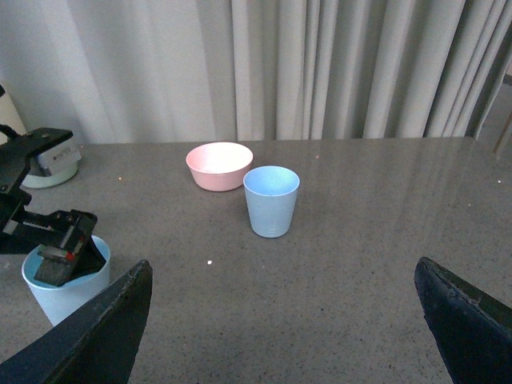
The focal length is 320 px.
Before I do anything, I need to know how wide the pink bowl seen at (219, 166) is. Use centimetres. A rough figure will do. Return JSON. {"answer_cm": 11}
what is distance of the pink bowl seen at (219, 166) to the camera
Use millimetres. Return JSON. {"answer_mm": 620}
